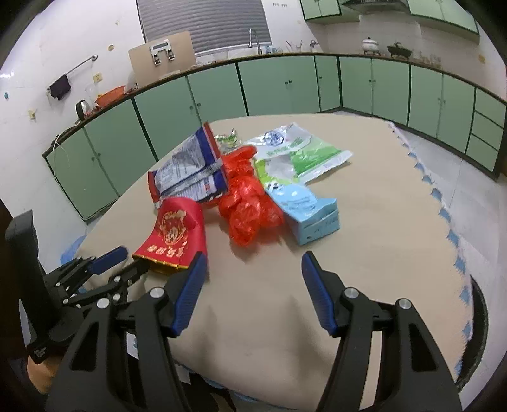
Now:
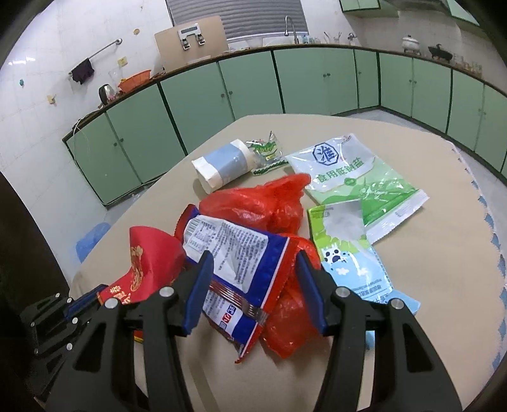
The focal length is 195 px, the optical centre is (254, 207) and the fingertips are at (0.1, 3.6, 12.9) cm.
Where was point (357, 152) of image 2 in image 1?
[298, 134]
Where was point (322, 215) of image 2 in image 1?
[264, 164]
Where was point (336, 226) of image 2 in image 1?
[274, 171]
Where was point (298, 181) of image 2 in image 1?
[249, 151]
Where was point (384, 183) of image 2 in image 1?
[317, 150]
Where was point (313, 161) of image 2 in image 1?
[264, 143]
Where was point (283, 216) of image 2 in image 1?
[241, 171]
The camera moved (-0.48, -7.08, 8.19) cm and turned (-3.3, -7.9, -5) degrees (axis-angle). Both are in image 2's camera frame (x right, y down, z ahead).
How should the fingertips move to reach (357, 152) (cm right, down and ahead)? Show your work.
In image 1: (298, 134)
Lens distortion: noticeable, but triangulation still works here
With the camera's turn undone = (298, 134) rotated by (3.3, 7.9, 5) degrees = (336, 123)
Disparity in y = 123 − 152 = -29 px
Pixels from centre = 123 − 207 = -84 px
Depth = (focal length × move down − pixels from centre × move ahead) / disparity = (195 × (-7.08) − (-84) × 8.19) / (-29) = (-1380.6 − (-687.96)) / (-29) = -692.64 / (-29) = 23.9 cm
Right of the camera ≈ 14.4 cm
Down from the camera ≈ -7.7 cm
Offset = (right, down, depth) − fingertips = (14.4, -7.7, 23.9) − (0.1, 3.6, 12.9) = (14.3, -11.3, 11.0) cm
Would the fingertips close on that exact spot? no
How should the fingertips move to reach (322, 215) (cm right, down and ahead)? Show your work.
In image 1: (264, 164)
Lens distortion: small
With the camera's turn undone = (264, 164) rotated by (3.3, 7.9, 5) degrees = (296, 153)
Disparity in y = 153 − 215 = -62 px
Pixels from centre = 153 − 207 = -54 px
Depth = (focal length × move down − pixels from centre × move ahead) / disparity = (195 × (-7.08) − (-54) × 8.19) / (-62) = (-1380.6 − (-442.26)) / (-62) = -938.34 / (-62) = 15.1 cm
Right of the camera ≈ 5.5 cm
Down from the camera ≈ 0.6 cm
Offset = (right, down, depth) − fingertips = (5.5, 0.6, 15.1) − (0.1, 3.6, 12.9) = (5.4, -3.0, 2.2) cm
Would the fingertips close on that exact spot? no
